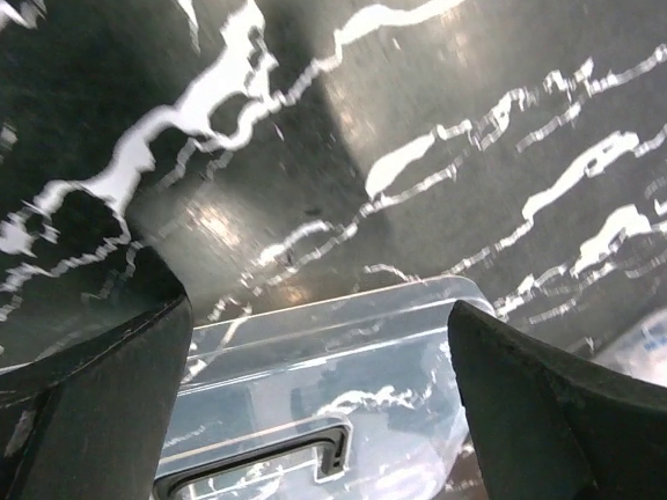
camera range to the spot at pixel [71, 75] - 9.9 centimeters
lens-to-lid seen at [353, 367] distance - 20.1 centimeters
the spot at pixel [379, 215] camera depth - 15.5 centimeters
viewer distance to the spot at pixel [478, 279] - 19.5 centimeters
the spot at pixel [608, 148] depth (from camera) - 17.5 centimeters
